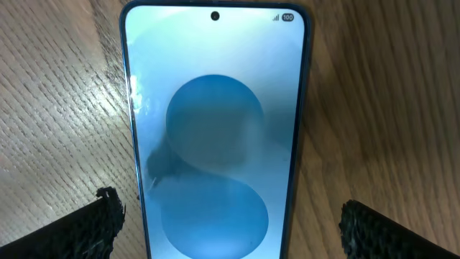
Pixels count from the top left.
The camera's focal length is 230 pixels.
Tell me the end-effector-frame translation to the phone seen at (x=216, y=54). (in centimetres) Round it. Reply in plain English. 1 cm to the left, 6 cm up and 3 cm forward to reach the phone.
